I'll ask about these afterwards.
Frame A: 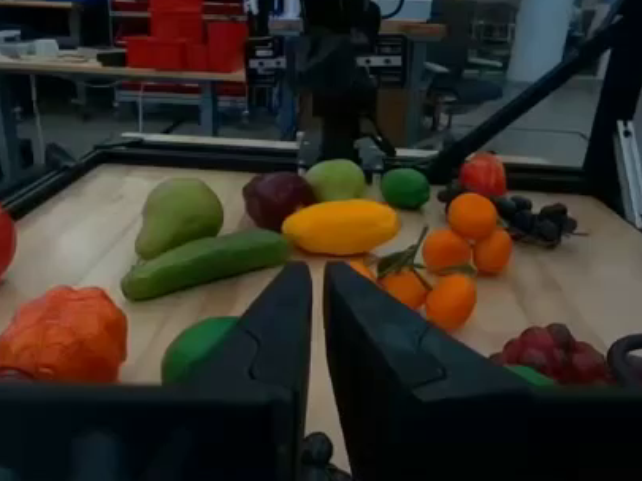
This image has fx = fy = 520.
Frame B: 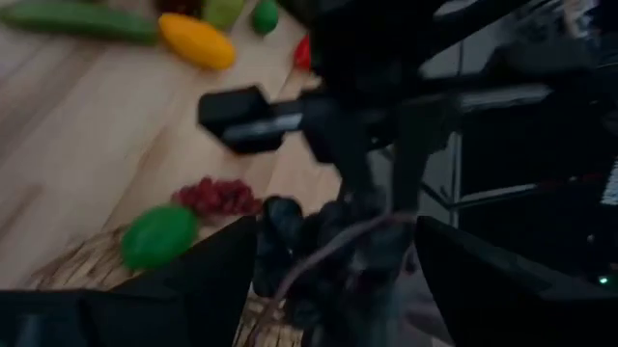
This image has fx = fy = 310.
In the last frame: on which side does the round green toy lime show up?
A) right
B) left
B
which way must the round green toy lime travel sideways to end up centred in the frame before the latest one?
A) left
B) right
B
